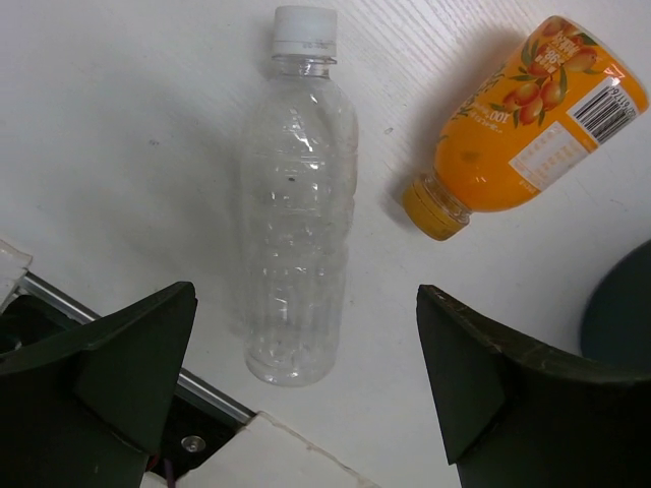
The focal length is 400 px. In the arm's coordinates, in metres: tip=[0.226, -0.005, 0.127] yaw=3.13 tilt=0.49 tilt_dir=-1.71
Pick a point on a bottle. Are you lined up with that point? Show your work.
Bottle: at (299, 162)
Going straight down, the gripper lands at: (298, 200)
Error right in the picture: about 0.002 m
Error up in the picture: about 0.026 m
Picture right, in the arm's axes = (cos(yaw), sin(yaw)) = (cos(3.13), sin(3.13)) = (-1.000, 0.012)
Picture up, in the arm's axes = (-sin(yaw), cos(yaw)) = (-0.012, -1.000)
Move = error right * picture right + error up * picture up = 0.002 * (-1.000, 0.012) + 0.026 * (-0.012, -1.000) = (-0.002, -0.026) m
Goal = tip + move = (0.226, -0.005) + (-0.002, -0.026) = (0.224, -0.031) m
Distance to move = sqrt((-0.002)^2 + (-0.026)^2) = 0.026 m
Lined up (within 0.02 m)? 0.026 >= 0.02, so no
